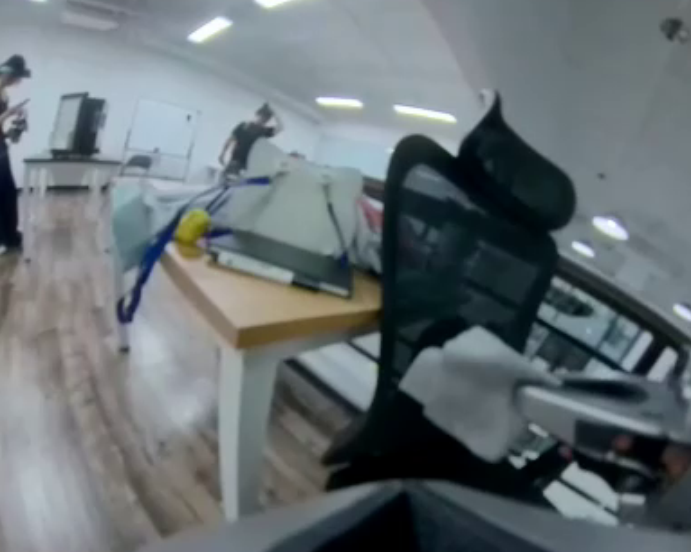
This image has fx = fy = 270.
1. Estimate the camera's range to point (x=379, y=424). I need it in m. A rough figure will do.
approximately 0.37 metres
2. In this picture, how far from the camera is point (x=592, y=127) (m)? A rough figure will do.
approximately 2.46 metres
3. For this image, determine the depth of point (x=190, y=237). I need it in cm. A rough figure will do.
approximately 41 centimetres
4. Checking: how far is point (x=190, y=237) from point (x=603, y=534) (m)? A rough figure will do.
approximately 0.50 metres
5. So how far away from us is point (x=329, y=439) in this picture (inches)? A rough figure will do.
approximately 39 inches
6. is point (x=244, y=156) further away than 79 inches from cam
yes
